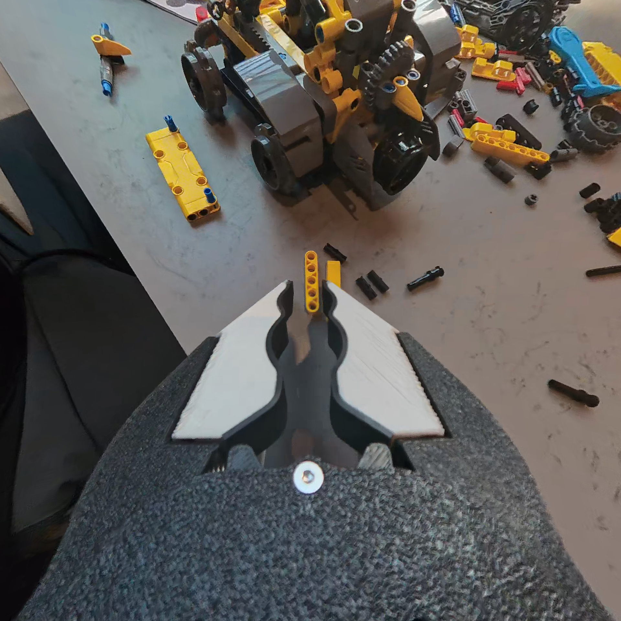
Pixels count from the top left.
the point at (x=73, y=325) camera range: 245 mm
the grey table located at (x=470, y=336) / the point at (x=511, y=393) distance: 39 mm
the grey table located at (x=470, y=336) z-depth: 163 mm
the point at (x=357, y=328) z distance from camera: 100 mm
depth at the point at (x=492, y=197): 193 mm
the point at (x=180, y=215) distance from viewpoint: 173 mm
